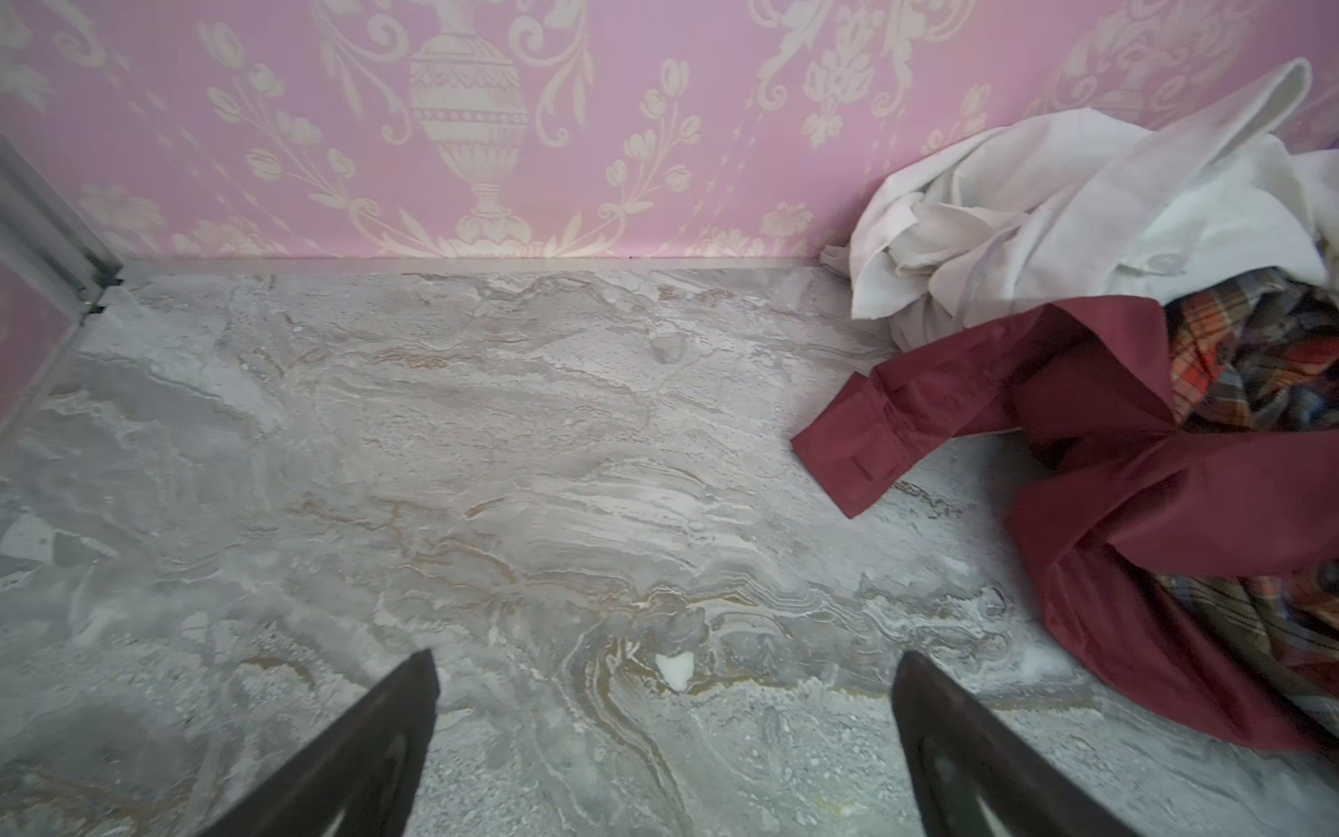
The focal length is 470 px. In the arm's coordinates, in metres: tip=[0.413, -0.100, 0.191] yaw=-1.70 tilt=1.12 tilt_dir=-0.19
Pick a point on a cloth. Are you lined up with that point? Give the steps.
Cloth: at (1160, 501)
Going straight down, the gripper lands at: (614, 748)
Error right in the image ≈ 0.294 m
Error up in the image ≈ 0.102 m
Image right, in the arm's axes = (cos(yaw), sin(yaw)) = (cos(-1.70), sin(-1.70)) = (-0.129, -0.992)
Image up, in the arm's axes = (-sin(yaw), cos(yaw)) = (0.992, -0.129)
Move = error right × image right + error up × image up = 0.294 × (-0.129, -0.992) + 0.102 × (0.992, -0.129) = (0.063, -0.305) m
Goal = tip + move = (0.413, -0.100) + (0.063, -0.305) = (0.476, -0.405) m
Distance to move = √(0.063² + (-0.305)²) = 0.311 m
Lined up (within 0.02 m)? 0.311 ≥ 0.02, so no
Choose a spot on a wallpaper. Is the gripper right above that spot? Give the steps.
Wallpaper: at (439, 129)
Going straight down, the gripper lands at: (614, 748)
Error right in the image ≈ -0.158 m
Error up in the image ≈ 0.360 m
Image right, in the arm's axes = (cos(yaw), sin(yaw)) = (cos(-1.70), sin(-1.70)) = (-0.129, -0.992)
Image up, in the arm's axes = (-sin(yaw), cos(yaw)) = (0.992, -0.129)
Move = error right × image right + error up × image up = -0.158 × (-0.129, -0.992) + 0.360 × (0.992, -0.129) = (0.378, 0.110) m
Goal = tip + move = (0.413, -0.100) + (0.378, 0.110) = (0.791, 0.010) m
Distance to move = √(0.378² + 0.110²) = 0.394 m
Lined up (within 0.02 m)? 0.394 ≥ 0.02, so no
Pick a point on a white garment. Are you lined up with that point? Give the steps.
White garment: at (1067, 204)
Going straight down, the gripper lands at: (614, 748)
Error right in the image ≈ 0.253 m
Error up in the image ≈ 0.247 m
Image right, in the arm's axes = (cos(yaw), sin(yaw)) = (cos(-1.70), sin(-1.70)) = (-0.129, -0.992)
Image up, in the arm's axes = (-sin(yaw), cos(yaw)) = (0.992, -0.129)
Move = error right × image right + error up × image up = 0.253 × (-0.129, -0.992) + 0.247 × (0.992, -0.129) = (0.212, -0.283) m
Goal = tip + move = (0.413, -0.100) + (0.212, -0.283) = (0.625, -0.383) m
Distance to move = √(0.212² + (-0.283)²) = 0.354 m
Lined up (within 0.02 m)? 0.354 ≥ 0.02, so no
